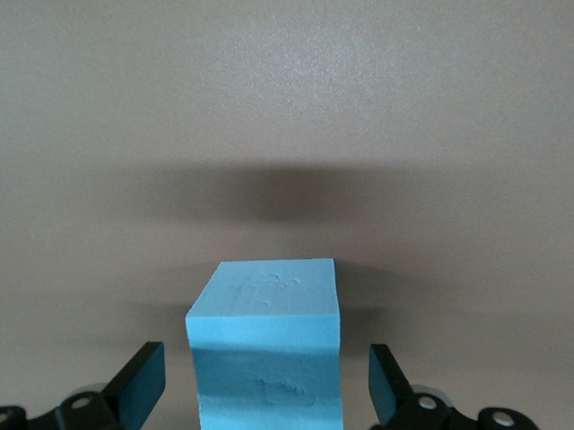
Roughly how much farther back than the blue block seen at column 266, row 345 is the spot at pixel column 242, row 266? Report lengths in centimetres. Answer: Around 4.7 cm deeper.
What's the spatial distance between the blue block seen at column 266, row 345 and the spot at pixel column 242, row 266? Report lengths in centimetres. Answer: Best guess: 5.5 cm.
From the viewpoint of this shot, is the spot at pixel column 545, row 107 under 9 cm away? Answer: No.
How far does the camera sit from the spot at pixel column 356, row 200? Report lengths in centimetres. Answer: 17.4 cm.
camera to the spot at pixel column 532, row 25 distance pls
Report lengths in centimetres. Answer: The camera is 15.0 cm from the spot at pixel column 532, row 25.
